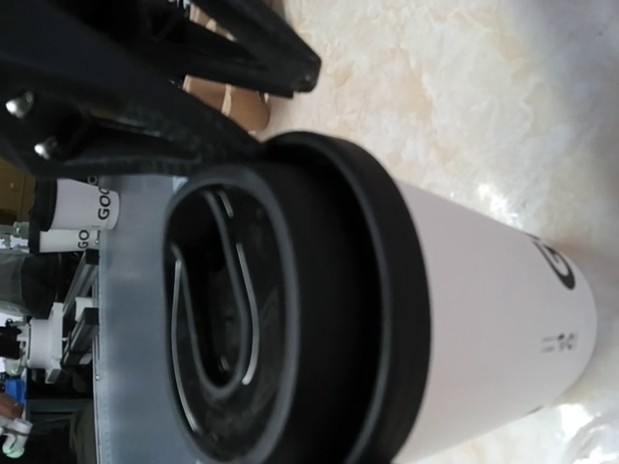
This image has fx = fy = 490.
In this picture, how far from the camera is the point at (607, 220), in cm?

15.1 cm

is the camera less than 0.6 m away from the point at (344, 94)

yes

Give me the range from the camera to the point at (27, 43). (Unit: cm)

9.5 cm

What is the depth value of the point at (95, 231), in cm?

86.4 cm

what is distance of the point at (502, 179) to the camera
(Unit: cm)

19.0 cm

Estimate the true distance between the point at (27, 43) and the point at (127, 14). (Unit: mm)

62 mm

